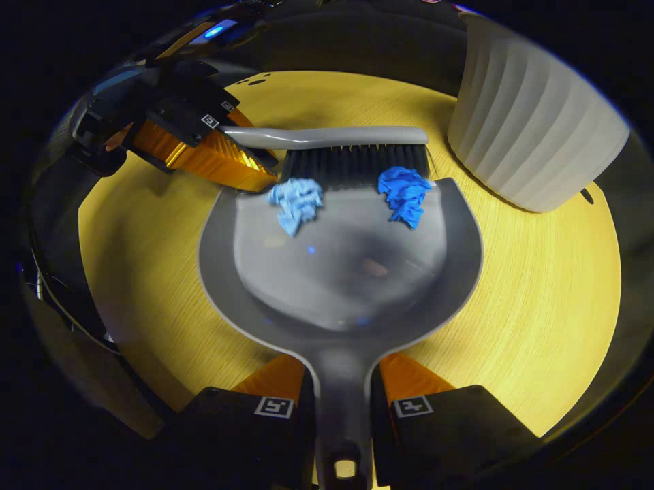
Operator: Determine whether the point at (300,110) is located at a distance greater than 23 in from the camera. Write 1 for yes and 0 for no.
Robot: 0
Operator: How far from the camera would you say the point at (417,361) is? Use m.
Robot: Approximately 0.15 m.
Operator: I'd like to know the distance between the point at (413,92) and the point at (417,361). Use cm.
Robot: Approximately 54 cm.
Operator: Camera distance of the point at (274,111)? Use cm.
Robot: Approximately 33 cm.
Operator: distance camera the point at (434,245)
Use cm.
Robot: Approximately 17 cm.
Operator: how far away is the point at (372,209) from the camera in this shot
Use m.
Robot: Approximately 0.19 m.
